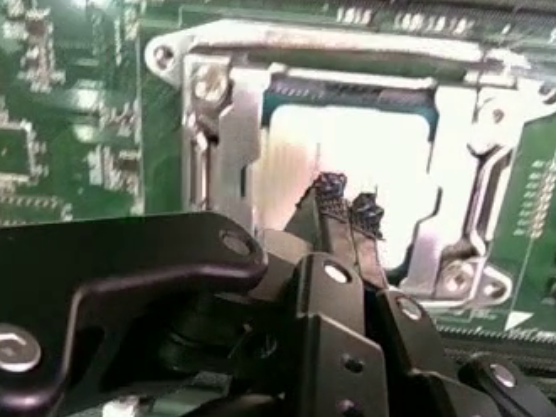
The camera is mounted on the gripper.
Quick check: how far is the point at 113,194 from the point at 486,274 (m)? approx 0.106 meters
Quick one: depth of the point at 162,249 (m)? Approximately 0.101 meters.
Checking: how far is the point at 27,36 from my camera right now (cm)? Looks like 17.1 centimeters.
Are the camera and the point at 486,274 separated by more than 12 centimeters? yes
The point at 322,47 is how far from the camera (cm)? Roughly 16.4 centimeters.
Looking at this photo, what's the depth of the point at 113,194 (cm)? Close to 18.7 centimeters.
